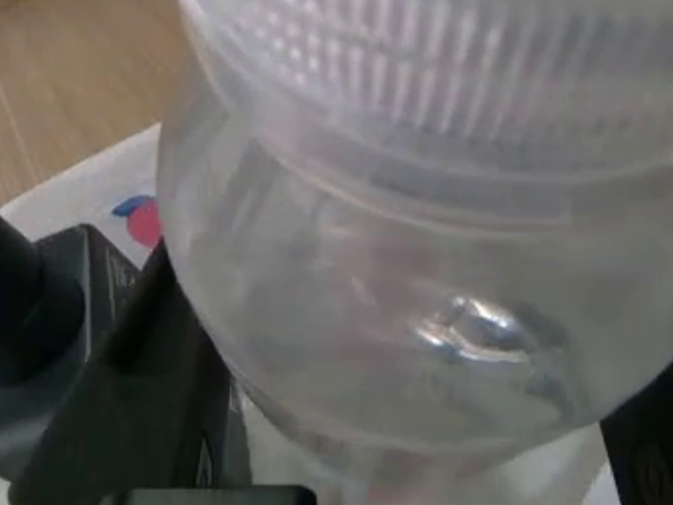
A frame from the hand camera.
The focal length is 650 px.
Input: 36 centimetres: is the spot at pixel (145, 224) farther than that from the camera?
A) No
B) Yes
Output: A
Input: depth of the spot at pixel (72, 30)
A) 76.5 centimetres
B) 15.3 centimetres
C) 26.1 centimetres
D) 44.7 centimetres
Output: D
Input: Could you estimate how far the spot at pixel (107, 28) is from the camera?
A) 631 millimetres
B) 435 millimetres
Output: B
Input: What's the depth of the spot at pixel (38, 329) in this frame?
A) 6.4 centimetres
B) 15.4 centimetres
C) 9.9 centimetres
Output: B
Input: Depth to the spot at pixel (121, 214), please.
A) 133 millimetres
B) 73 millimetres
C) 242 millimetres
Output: C
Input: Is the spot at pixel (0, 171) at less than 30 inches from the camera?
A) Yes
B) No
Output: A
